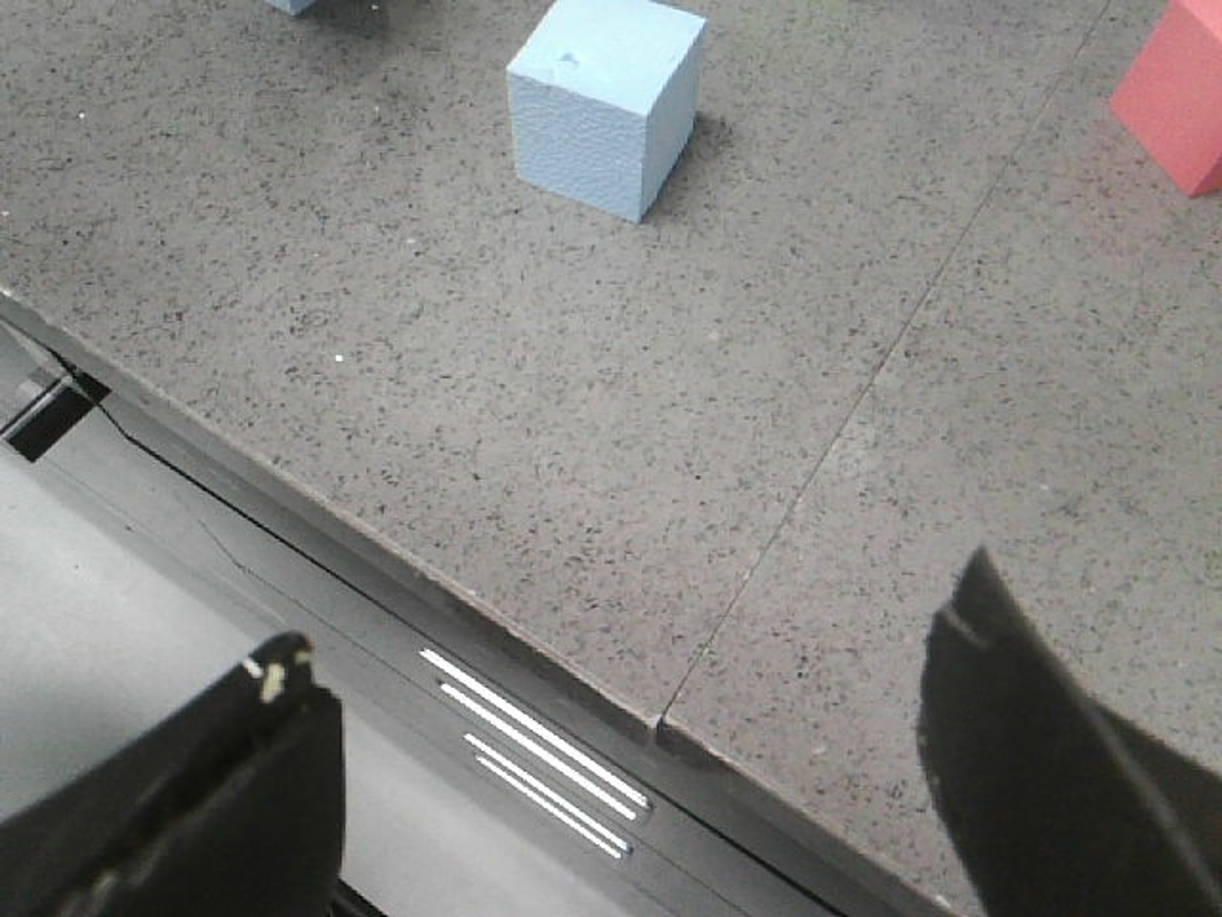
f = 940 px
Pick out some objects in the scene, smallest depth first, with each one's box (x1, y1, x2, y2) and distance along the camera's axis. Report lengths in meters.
light blue cube: [508, 0, 706, 222]; 0.354 m
red block: [1111, 0, 1222, 197]; 0.412 m

